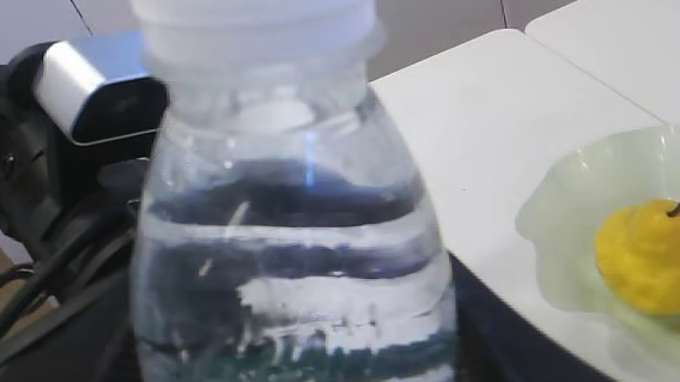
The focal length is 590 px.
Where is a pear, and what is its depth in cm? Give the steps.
Position in the image: (643, 254)
Edges: (636, 205), (636, 310)
Size in pixels = 310 − 205 = 105 px
Actual size ≈ 7.1 cm
Distance = focal length × actual size ÷ size in pixels = 590 × 7.1 ÷ 105 = 39.9 cm
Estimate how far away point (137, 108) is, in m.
0.25
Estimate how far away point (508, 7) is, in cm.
127.3
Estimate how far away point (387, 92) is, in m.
0.77
